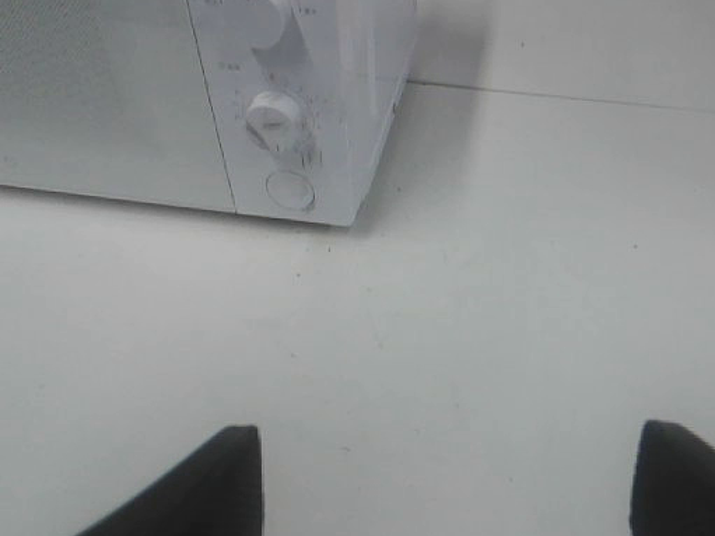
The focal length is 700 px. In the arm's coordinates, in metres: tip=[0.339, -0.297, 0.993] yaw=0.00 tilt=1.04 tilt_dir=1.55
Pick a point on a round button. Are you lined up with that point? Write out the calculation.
Round button: pixel (290, 189)
Spot straight below the gripper: below the image
Offset right in the image ~ -0.100 m
Offset up in the image ~ 0.336 m
Image right, in the arm's axes = (cos(yaw), sin(yaw)) = (cos(0.00), sin(0.00)) = (1.000, 0.000)
Image up, in the arm's axes = (-sin(yaw), cos(yaw)) = (0.000, 1.000)
Move = offset right * image right + offset up * image up = -0.100 * (1.000, 0.000) + 0.336 * (0.000, 1.000) = (-0.100, 0.336) m
New position = tip + move = (0.339, -0.297) + (-0.100, 0.336) = (0.239, 0.039) m
Length of the move = sqrt((-0.100)**2 + 0.336**2) = 0.351 m
Lined up (within 0.02 m)? 0.351 >= 0.02, so no
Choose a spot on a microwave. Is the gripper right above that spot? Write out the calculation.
Microwave: pixel (241, 98)
Spot straight below the gripper: below the image
Offset right in the image ~ -0.124 m
Offset up in the image ~ 0.345 m
Image right, in the arm's axes = (cos(yaw), sin(yaw)) = (cos(0.00), sin(0.00)) = (1.000, 0.000)
Image up, in the arm's axes = (-sin(yaw), cos(yaw)) = (0.000, 1.000)
Move = offset right * image right + offset up * image up = -0.124 * (1.000, 0.000) + 0.345 * (0.000, 1.000) = (-0.124, 0.345) m
New position = tip + move = (0.339, -0.297) + (-0.124, 0.345) = (0.215, 0.048) m
Length of the move = sqrt((-0.124)**2 + 0.345**2) = 0.367 m
Lined up (within 0.02 m)? 0.367 >= 0.02, so no
